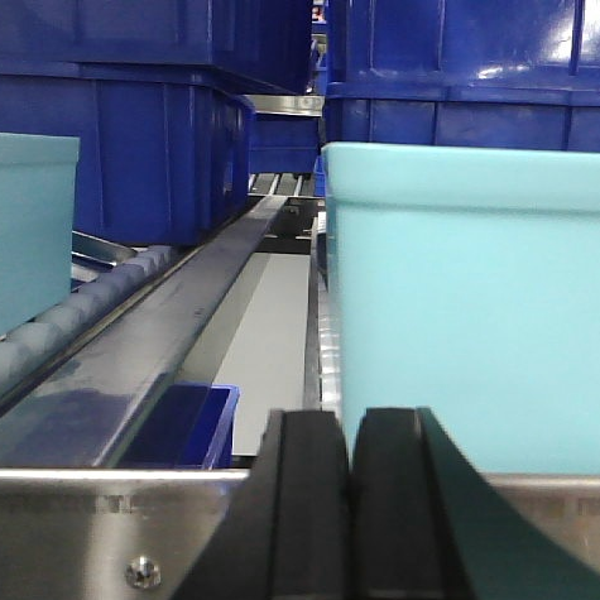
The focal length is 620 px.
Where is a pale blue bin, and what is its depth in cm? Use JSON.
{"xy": [8, 183], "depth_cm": 35.7}
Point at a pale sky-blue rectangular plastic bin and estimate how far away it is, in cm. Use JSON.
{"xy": [550, 297], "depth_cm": 21.4}
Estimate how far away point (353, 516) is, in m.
0.09
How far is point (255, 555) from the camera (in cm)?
7.6
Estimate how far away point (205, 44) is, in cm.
56.0
